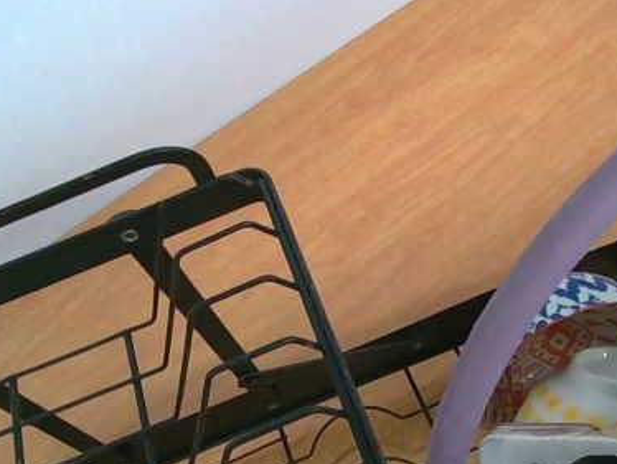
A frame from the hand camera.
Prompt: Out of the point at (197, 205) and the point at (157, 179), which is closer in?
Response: the point at (197, 205)

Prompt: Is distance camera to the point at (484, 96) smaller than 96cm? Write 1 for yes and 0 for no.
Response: 1

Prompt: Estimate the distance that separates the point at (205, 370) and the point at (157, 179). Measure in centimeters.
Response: 20cm

